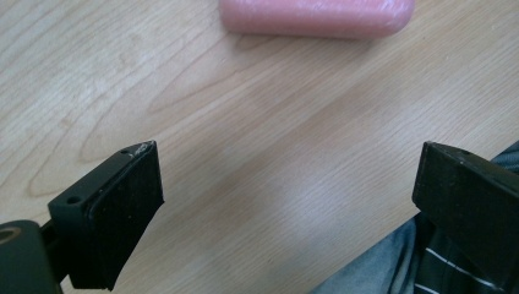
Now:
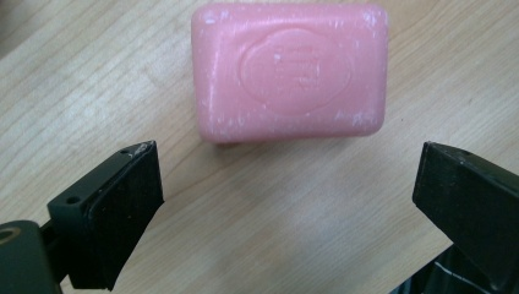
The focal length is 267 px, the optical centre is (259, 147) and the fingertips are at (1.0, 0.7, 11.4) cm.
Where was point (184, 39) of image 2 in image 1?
out of view
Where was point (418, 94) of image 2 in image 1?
[441, 12]
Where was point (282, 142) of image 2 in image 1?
[309, 44]
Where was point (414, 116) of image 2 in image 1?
[436, 36]
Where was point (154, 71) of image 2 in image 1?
out of view
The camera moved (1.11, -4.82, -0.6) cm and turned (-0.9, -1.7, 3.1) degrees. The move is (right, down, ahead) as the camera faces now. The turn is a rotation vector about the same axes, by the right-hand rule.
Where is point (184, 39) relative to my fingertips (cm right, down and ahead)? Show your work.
Same point in image 1: out of view, so can't triangulate
Estimated depth ≈ 11.9 cm
Right of the camera = (x − centre x) × depth ÷ focal length = (184 − 259) × 11.9 ÷ 267 = -3.3 cm
Down from the camera = (y − centre y) × depth ÷ focal length = (39 − 147) × 11.9 ÷ 267 = -4.8 cm
From the fingertips = (right, down, depth) − fingertips = (-3.3, -4.8, 11.9) − (1.0, 0.7, 11.4) = (-4.3, -5.5, 0.5) cm
Would closing now pinch that exact spot? no
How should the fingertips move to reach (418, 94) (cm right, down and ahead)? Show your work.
Same point in image 1: (441, 12)
Lens distortion: small
Corrected for the turn = (441, 12) rotated by (0.9, 1.7, -3.1) degrees = (446, -6)
Disparity in y = -6 − 94 = -100 px
Pixels from centre = -6 − 147 = -153 px
Depth = (focal length × move down − pixels from centre × move ahead) ÷ disparity = (267 × (-4.82) − (-153) × (-0.6)) ÷ (-100) = (-1286.94 − 91.8) ÷ (-100) = -1378.74 ÷ (-100) = 13.8 cm
Right of the camera = (x − centre x) × depth ÷ focal length = (418 − 259) × 13.8 ÷ 267 = 8.2 cm
Down from the camera = (y − centre y) × depth ÷ focal length = (94 − 147) × 13.8 ÷ 267 = -2.7 cm
From the fingertips = (right, down, depth) − fingertips = (8.2, -2.7, 13.8) − (1.0, 0.7, 11.4) = (7.2, -3.4, 2.4) cm
Would closing now pinch that exact spot? no
